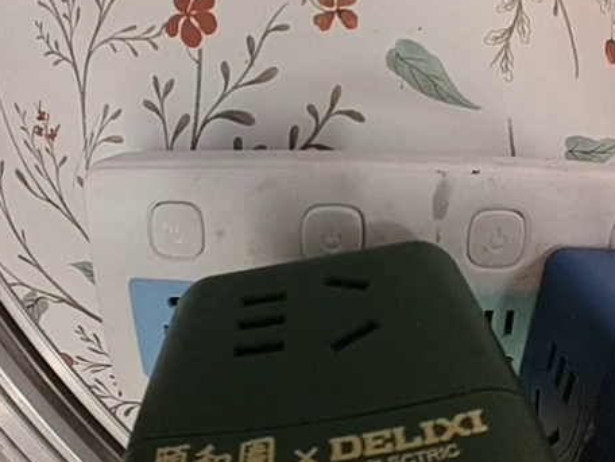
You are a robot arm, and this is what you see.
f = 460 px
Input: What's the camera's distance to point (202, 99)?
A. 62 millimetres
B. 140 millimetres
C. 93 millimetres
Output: B
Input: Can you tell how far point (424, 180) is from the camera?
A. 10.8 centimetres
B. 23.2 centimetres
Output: A
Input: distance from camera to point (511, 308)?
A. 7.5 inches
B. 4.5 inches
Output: B
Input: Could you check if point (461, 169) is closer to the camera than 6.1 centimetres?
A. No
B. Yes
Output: A
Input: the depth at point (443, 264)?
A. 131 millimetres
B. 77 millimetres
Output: B
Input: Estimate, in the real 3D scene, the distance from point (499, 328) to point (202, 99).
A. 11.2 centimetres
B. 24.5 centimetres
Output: A
